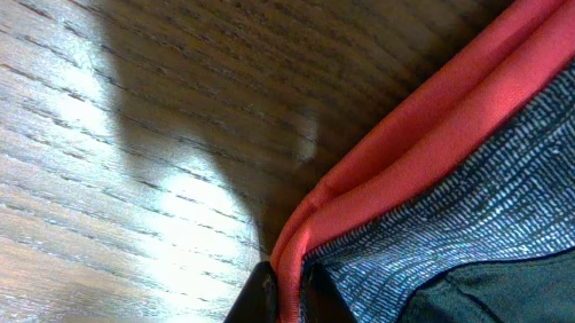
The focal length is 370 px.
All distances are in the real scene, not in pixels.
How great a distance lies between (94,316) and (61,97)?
0.223ft

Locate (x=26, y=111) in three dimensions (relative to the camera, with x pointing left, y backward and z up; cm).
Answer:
(5.0, -7.1, 1.0)

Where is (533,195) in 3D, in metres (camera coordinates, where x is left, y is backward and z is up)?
(-0.057, -0.086, -0.008)

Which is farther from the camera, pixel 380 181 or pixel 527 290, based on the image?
pixel 527 290

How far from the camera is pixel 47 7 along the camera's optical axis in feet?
0.200

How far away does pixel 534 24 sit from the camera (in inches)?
2.65

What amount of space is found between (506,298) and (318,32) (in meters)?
0.100

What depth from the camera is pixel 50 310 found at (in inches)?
4.06

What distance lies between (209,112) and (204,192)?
2.1 centimetres

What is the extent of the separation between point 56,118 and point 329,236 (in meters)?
0.062

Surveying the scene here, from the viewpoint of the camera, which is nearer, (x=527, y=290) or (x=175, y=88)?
(x=175, y=88)

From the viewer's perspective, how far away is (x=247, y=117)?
0.076 metres

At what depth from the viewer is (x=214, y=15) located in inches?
2.54

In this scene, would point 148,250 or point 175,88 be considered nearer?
point 175,88

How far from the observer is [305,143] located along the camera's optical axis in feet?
0.267

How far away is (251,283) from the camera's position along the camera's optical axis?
8.0 cm

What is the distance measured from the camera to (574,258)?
3.89 inches

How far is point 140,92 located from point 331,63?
37 mm

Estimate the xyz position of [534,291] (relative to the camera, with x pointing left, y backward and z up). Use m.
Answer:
(-0.074, -0.111, -0.039)

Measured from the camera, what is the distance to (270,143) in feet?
0.264
